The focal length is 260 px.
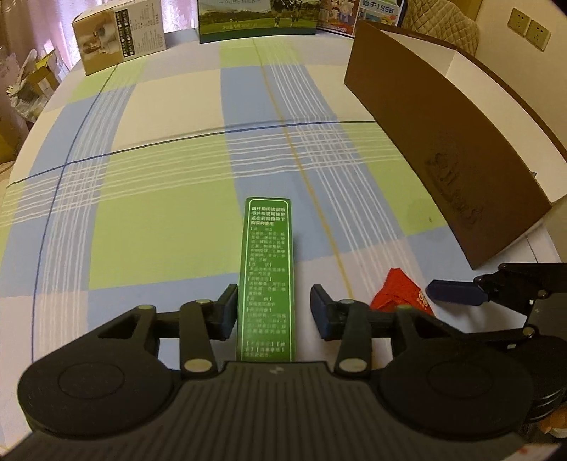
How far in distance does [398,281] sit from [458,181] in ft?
0.403

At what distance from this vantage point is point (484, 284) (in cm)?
14.2

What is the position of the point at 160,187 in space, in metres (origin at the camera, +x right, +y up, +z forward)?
(-0.113, 0.037, 0.237)

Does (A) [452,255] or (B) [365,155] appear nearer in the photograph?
(A) [452,255]

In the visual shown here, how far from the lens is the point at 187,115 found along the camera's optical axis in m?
0.298

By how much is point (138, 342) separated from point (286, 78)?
39.6 centimetres

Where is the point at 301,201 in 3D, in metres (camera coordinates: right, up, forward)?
(0.022, 0.022, 0.240)

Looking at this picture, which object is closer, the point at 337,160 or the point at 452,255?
the point at 452,255

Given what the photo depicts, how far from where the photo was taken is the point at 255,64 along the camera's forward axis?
38.1 centimetres

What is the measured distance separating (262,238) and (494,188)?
20.1 cm

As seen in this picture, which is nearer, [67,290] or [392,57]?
[67,290]

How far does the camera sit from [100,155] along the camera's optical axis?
0.840ft

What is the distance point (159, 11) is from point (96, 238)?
1.414ft

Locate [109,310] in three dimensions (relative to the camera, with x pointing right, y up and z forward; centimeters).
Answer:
(-13.2, -6.7, 17.1)

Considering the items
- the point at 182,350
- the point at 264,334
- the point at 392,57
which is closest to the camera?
the point at 182,350

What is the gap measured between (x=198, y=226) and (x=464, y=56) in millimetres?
525

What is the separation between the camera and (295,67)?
384 mm

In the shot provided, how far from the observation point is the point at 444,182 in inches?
9.16

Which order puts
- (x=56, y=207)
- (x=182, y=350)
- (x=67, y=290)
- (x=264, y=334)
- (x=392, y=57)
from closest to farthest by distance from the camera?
(x=182, y=350) → (x=264, y=334) → (x=67, y=290) → (x=56, y=207) → (x=392, y=57)

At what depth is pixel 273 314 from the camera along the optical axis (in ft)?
0.420

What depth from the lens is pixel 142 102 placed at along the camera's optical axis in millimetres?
311

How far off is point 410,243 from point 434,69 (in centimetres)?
17.6

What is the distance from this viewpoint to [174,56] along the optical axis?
39.3 cm
